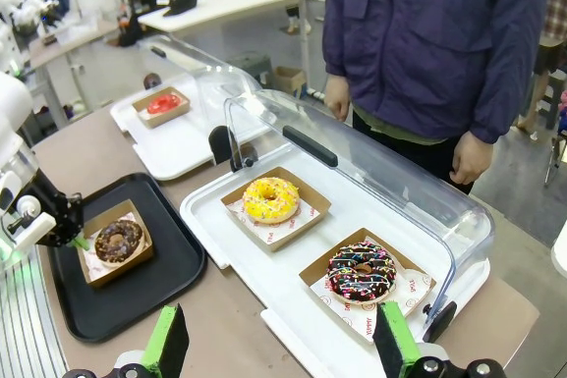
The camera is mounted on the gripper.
Question: Tell me the width of the chocolate donut @ <363, 271> in the real world. Give it in millimeters.
Answer: 91 millimeters

Question: Tell me the width of the yellow donut @ <270, 197> in the real world. Give it in millimeters.
Answer: 89 millimeters

Question: what is distance of the black tray to the camera
Give it in millimeters.
Answer: 477 millimeters

Question: Camera-to-small square carton @ <124, 207> range? Give it in millimeters.
Answer: 620 millimeters

